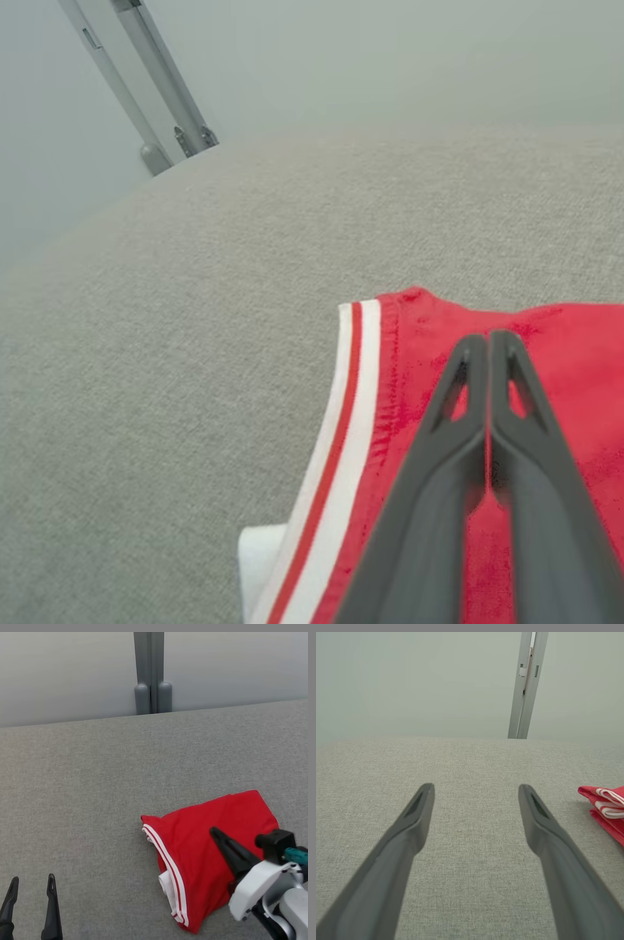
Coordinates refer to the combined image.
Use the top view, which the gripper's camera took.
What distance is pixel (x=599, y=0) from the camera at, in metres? Estimated at 0.562 m.
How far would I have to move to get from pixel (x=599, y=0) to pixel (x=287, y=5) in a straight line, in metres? Approximately 0.502 m.
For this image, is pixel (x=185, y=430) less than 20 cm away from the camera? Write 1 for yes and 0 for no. 0
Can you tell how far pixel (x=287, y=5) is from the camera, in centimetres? Estimated at 89.2 cm.
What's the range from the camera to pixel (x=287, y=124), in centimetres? Somewhere near 107.6 cm.
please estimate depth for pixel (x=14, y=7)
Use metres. It's about 1.042 m away.
